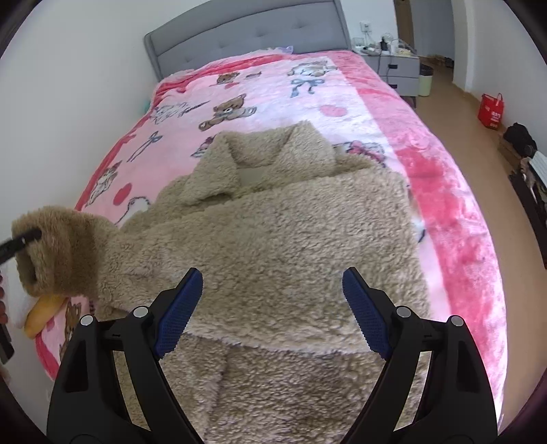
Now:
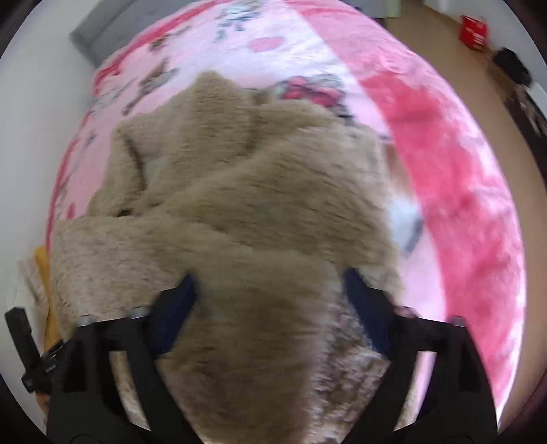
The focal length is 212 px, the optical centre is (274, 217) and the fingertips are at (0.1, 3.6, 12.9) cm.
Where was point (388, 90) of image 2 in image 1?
[411, 158]
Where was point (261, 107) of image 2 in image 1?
[337, 155]
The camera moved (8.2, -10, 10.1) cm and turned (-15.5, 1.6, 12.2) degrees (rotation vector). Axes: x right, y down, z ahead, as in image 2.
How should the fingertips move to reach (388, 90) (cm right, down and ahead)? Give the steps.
In image 1: (411, 158)
Lens distortion: too large to triangulate
Depth by eye ≈ 19.4 cm
Right of the camera ≈ 13.7 cm
Down from the camera ≈ -15.2 cm
From the fingertips = (right, down, depth) - fingertips = (13.7, -15.2, 19.4) - (0.1, 3.6, 12.9) = (13.6, -18.8, 6.5) cm
Between the fingers? no
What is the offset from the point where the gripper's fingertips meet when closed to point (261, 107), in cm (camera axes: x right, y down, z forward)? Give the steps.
In image 1: (337, 155)
Lens distortion: too large to triangulate
Depth by eye ≈ 19.1 cm
Right of the camera ≈ -1.3 cm
Down from the camera ≈ -10.9 cm
From the fingertips = (right, down, depth) - fingertips = (-1.3, -10.9, 19.1) - (0.1, 3.6, 12.9) = (-1.4, -14.5, 6.2) cm
Between the fingers? no
